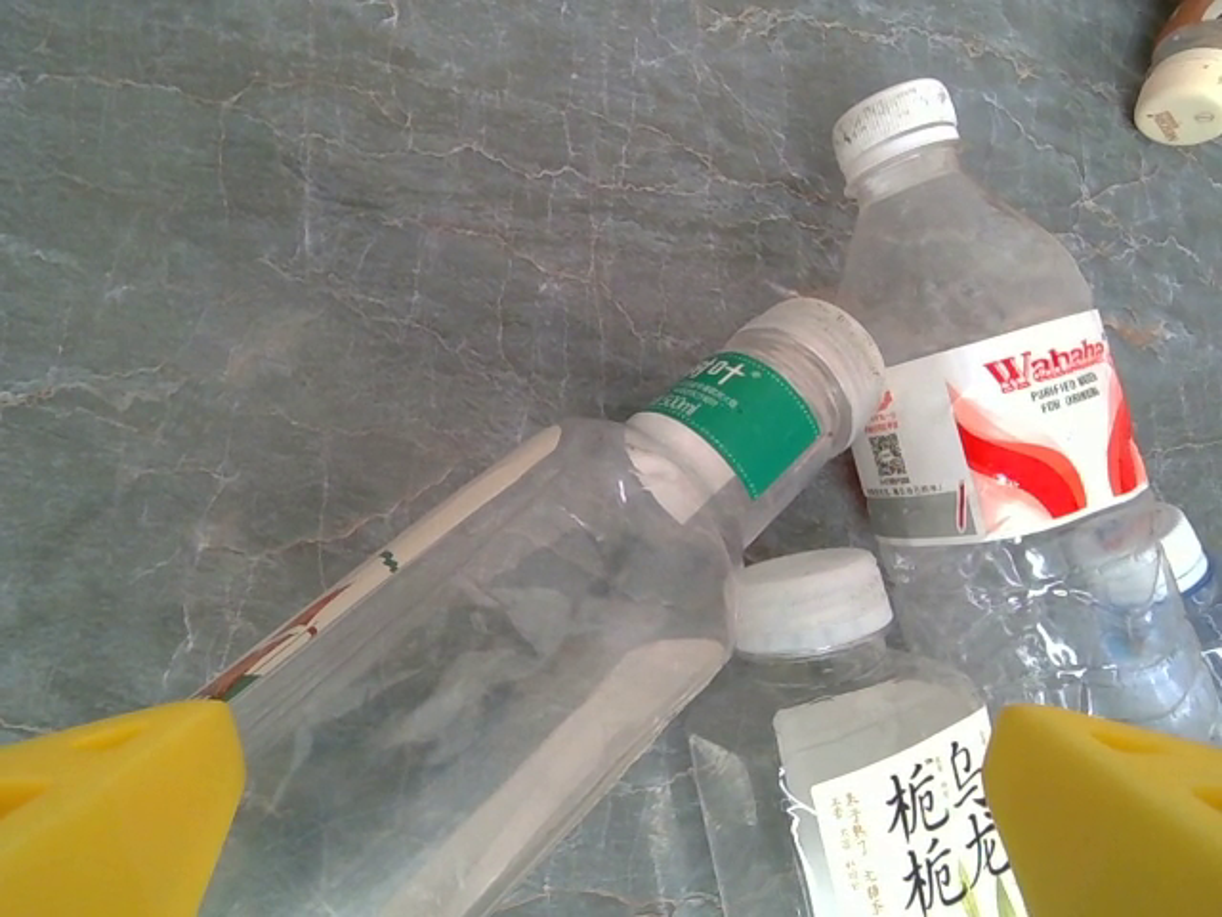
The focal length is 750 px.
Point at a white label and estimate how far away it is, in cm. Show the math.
Position in the image: (999, 438)
Edges: (966, 347), (1019, 536)
Apparent size = sqrt((1019 - 966)^2 + (536 - 347)^2) = 196 px
Physical size ≈ 4.8 cm
Depth = focal length * physical size / apparent size = 750 * 4.8 / 196 = 18.4 cm
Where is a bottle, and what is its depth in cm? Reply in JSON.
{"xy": [430, 740], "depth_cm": 12.9}
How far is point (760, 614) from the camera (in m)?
0.182
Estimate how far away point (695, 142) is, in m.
0.222
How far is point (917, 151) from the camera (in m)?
0.196
